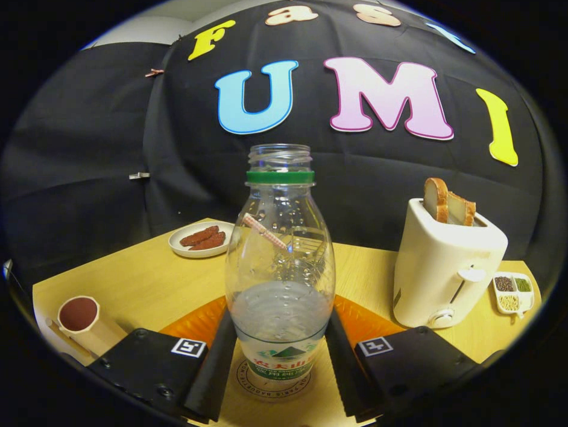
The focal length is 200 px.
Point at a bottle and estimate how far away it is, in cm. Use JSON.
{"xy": [280, 260], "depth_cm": 8.8}
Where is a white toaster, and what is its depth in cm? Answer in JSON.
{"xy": [451, 253], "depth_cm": 13.9}
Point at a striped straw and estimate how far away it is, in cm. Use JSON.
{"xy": [250, 220], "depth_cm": 9.3}
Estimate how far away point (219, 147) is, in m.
0.642
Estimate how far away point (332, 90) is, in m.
0.424
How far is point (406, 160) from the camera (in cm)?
40.6
